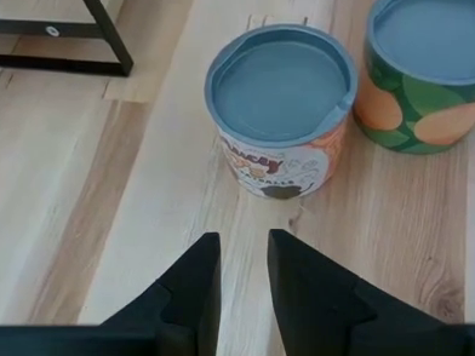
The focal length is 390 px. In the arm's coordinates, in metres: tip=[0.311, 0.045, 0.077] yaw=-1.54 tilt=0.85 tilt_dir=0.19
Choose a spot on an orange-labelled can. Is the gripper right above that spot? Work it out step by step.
Orange-labelled can: at (281, 103)
Going straight down, the gripper lands at: (261, 305)
Error right in the image ≈ 0.016 m
Error up in the image ≈ 0.077 m
Image right, in the arm's axes = (cos(yaw), sin(yaw)) = (cos(-1.54), sin(-1.54)) = (0.031, -1.000)
Image up, in the arm's axes = (-sin(yaw), cos(yaw)) = (1.000, 0.031)
Move = error right · image right + error up · image up = 0.016 · (0.031, -1.000) + 0.077 · (1.000, 0.031) = (0.077, -0.014) m
Goal = tip + move = (0.311, 0.045) + (0.077, -0.014) = (0.388, 0.031) m
Distance to move = √(0.077² + (-0.014)²) = 0.078 m
Lined up (within 0.02 m)? 0.078 ≥ 0.02, so no
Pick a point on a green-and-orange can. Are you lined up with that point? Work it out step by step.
Green-and-orange can: at (445, 55)
Going straight down, the gripper lands at: (261, 305)
Error right in the image ≈ 0.087 m
Error up in the image ≈ 0.089 m
Image right, in the arm's axes = (cos(yaw), sin(yaw)) = (cos(-1.54), sin(-1.54)) = (0.031, -1.000)
Image up, in the arm's axes = (-sin(yaw), cos(yaw)) = (1.000, 0.031)
Move = error right · image right + error up · image up = 0.087 · (0.031, -1.000) + 0.089 · (1.000, 0.031) = (0.092, -0.084) m
Goal = tip + move = (0.311, 0.045) + (0.092, -0.084) = (0.403, -0.039) m
Distance to move = √(0.092² + (-0.084)²) = 0.125 m
Lined up (within 0.02 m)? 0.125 ≥ 0.02, so no
